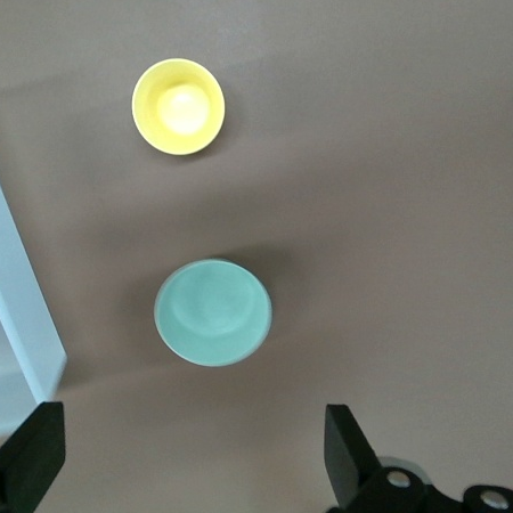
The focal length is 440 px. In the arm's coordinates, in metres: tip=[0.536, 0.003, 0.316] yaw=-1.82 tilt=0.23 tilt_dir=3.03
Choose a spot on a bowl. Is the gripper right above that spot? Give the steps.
Bowl: at (179, 107)
Where the gripper would land: (204, 210)
Gap right in the image ≈ -0.021 m
Gap up in the image ≈ 0.104 m
Image right, in the arm's axes = (cos(yaw), sin(yaw)) = (cos(-1.82), sin(-1.82)) = (-0.247, -0.969)
Image up, in the arm's axes = (-sin(yaw), cos(yaw)) = (0.969, -0.247)
Move = gap right * image right + gap up * image up = -0.021 * (-0.247, -0.969) + 0.104 * (0.969, -0.247) = (0.106, -0.005) m
New position = tip + move = (0.536, 0.003) + (0.106, -0.005) = (0.642, -0.002) m
Distance to move = sqrt(0.106^2 + (-0.005)^2) = 0.106 m
Lined up (within 0.02 m)? 0.106 >= 0.02, so no
